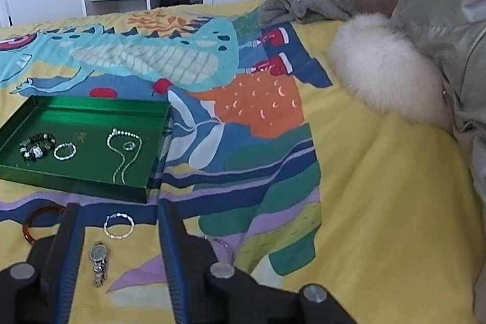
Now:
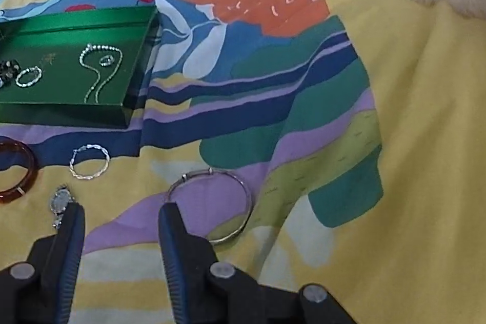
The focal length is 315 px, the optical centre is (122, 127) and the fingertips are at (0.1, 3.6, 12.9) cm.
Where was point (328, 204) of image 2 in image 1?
[281, 261]
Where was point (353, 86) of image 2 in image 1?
[308, 183]
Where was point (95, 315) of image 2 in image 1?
out of view
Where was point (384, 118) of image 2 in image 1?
[324, 207]
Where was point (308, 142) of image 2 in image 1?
[273, 221]
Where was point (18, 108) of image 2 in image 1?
[58, 178]
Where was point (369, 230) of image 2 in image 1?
[304, 277]
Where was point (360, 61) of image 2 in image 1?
[317, 163]
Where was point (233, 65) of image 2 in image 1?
[226, 159]
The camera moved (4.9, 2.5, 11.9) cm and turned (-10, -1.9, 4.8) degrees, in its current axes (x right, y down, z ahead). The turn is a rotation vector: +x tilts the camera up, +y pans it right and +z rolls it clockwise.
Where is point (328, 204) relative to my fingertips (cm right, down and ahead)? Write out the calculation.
Same point in image 1: (281, 261)
Lens distortion: too large to triangulate
Depth by eye ≈ 17.0 cm
Right of the camera ≈ 13.5 cm
Down from the camera ≈ 5.0 cm
From the fingertips = (right, down, depth) - fingertips = (13.5, 5.0, 17.0) - (0.1, 3.6, 12.9) = (13.4, 1.4, 4.1) cm
Between the fingers? no
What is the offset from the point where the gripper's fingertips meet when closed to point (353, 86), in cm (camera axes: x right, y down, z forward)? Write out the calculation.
Same point in image 1: (308, 183)
Lens distortion: too large to triangulate
Depth by eye ≈ 21.0 cm
Right of the camera ≈ 19.4 cm
Down from the camera ≈ -3.4 cm
From the fingertips = (right, down, depth) - fingertips = (19.4, -3.4, 21.0) - (0.1, 3.6, 12.9) = (19.3, -7.0, 8.1) cm
Between the fingers? no
